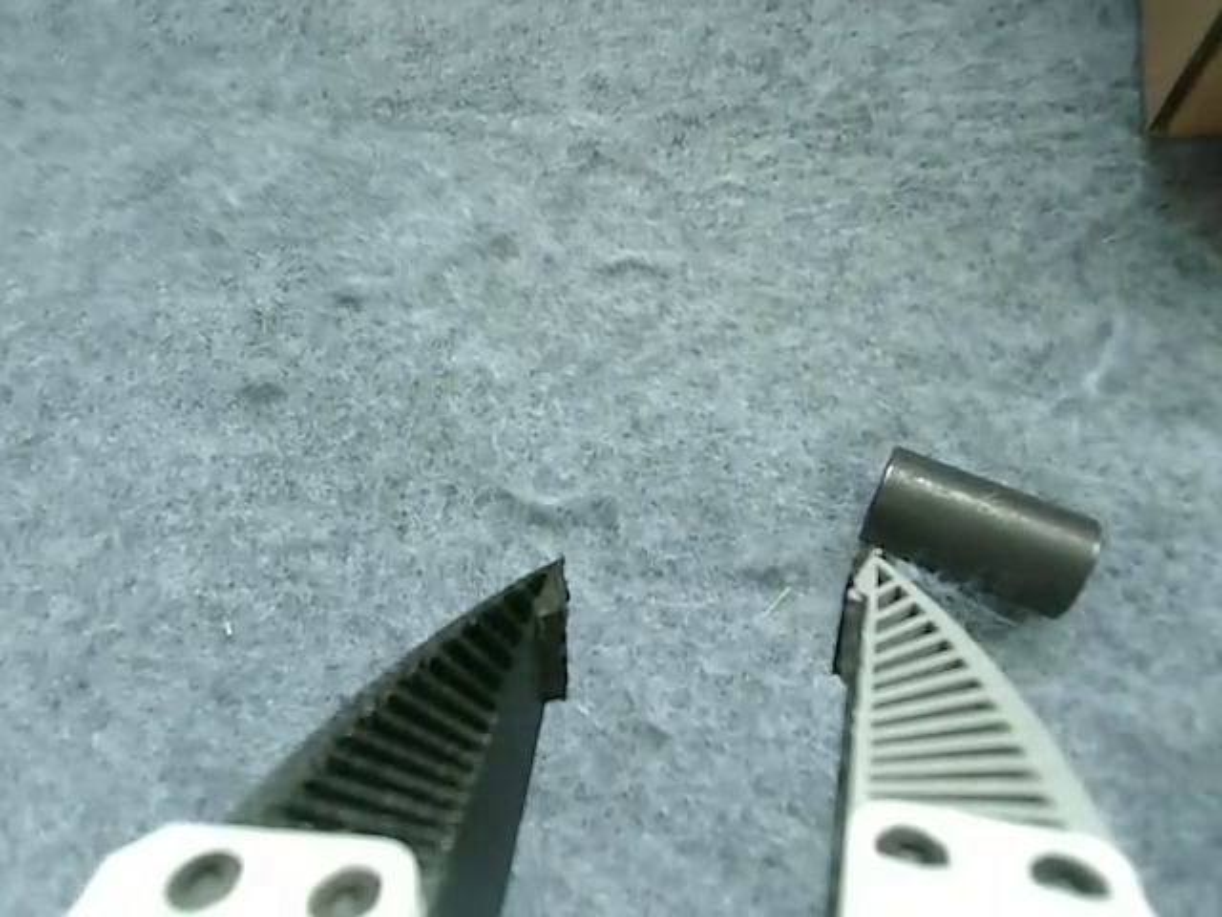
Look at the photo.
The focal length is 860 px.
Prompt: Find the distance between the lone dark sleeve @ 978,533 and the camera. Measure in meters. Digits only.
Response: 0.140

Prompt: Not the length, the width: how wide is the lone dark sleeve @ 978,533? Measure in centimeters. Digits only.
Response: 1.7

